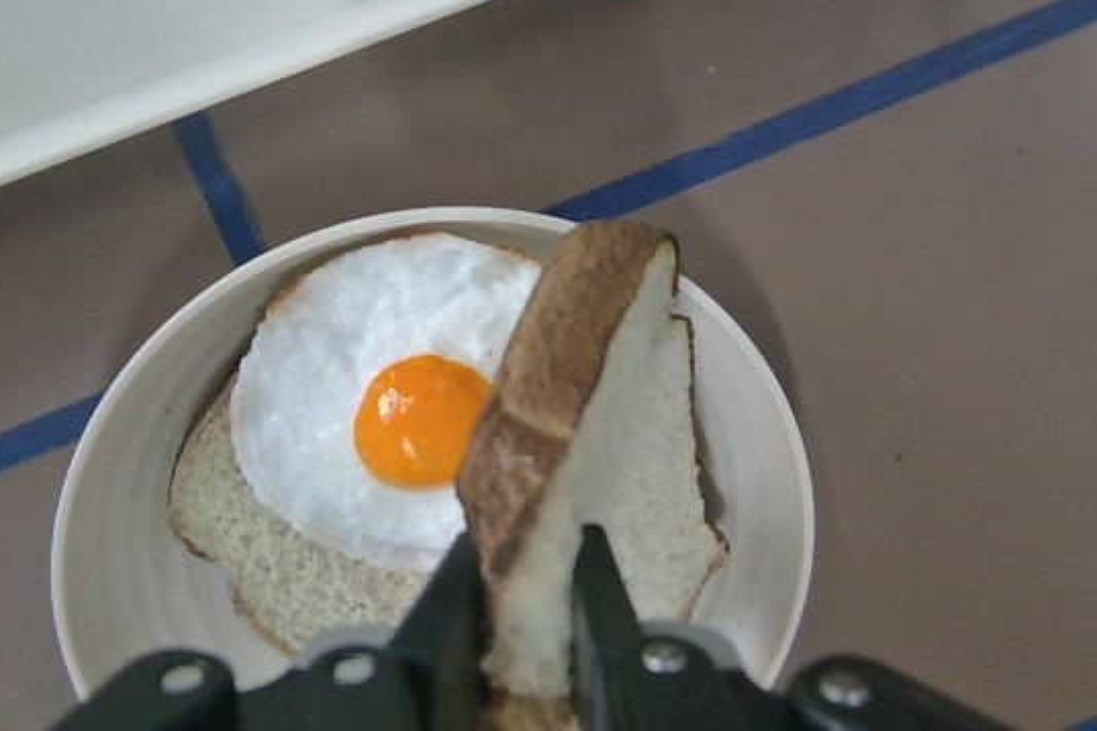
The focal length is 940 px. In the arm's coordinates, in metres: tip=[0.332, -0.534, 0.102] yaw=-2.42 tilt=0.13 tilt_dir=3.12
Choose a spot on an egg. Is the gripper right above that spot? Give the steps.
Egg: at (405, 403)
Spot straight below the gripper: (519, 589)
Gap right in the image ≈ -0.015 m
Gap up in the image ≈ 0.008 m
Image right, in the arm's axes = (cos(yaw), sin(yaw)) = (cos(-2.42), sin(-2.42)) = (-0.751, -0.661)
Image up, in the arm's axes = (-sin(yaw), cos(yaw)) = (0.661, -0.751)
Move = gap right × image right + gap up × image up = -0.015 × (-0.751, -0.661) + 0.008 × (0.661, -0.751) = (0.017, 0.004) m
Goal = tip + move = (0.332, -0.534) + (0.017, 0.004) = (0.349, -0.530) m
Length of the move = √(0.017² + 0.004²) = 0.017 m
Lined up (within 0.02 m)? 0.017 < 0.02, so yes
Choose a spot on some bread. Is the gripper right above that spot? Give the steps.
Bread: at (577, 446)
Spot straight below the gripper: (519, 589)
Gap right in the image ≈ 0.008 m
Gap up in the image ≈ 0.030 m
Image right, in the arm's axes = (cos(yaw), sin(yaw)) = (cos(-2.42), sin(-2.42)) = (-0.751, -0.661)
Image up, in the arm's axes = (-sin(yaw), cos(yaw)) = (0.661, -0.751)
Move = gap right × image right + gap up × image up = 0.008 × (-0.751, -0.661) + 0.030 × (0.661, -0.751) = (0.014, -0.028) m
Goal = tip + move = (0.332, -0.534) + (0.014, -0.028) = (0.346, -0.562) m
Length of the move = √(0.014² + (-0.028)²) = 0.031 m
Lined up (within 0.02 m)? 0.031 ≥ 0.02, so no
